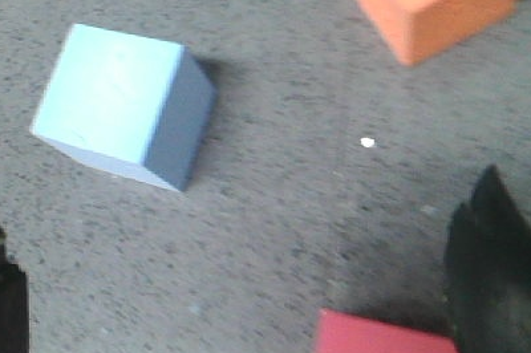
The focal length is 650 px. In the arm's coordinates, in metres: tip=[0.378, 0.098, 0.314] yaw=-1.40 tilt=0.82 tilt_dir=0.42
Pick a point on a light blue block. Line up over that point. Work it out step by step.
Light blue block: pixel (128, 101)
Going straight down, the gripper lands at: (333, 330)
Gap right in the image ≈ -0.084 m
Gap up in the image ≈ 0.102 m
Image right, in the arm's axes = (cos(yaw), sin(yaw)) = (cos(-1.40), sin(-1.40)) = (0.170, -0.985)
Image up, in the arm's axes = (-sin(yaw), cos(yaw)) = (0.985, 0.170)
Move = gap right · image right + gap up · image up = -0.084 · (0.170, -0.985) + 0.102 · (0.985, 0.170) = (0.086, 0.100) m
Target = tip + move = (0.378, 0.098) + (0.086, 0.100) = (0.464, 0.198) m
Distance to move = √(0.086² + 0.100²) = 0.132 m
Lined up to begin with (within 0.02 m)? 0.132 ≥ 0.02, so no
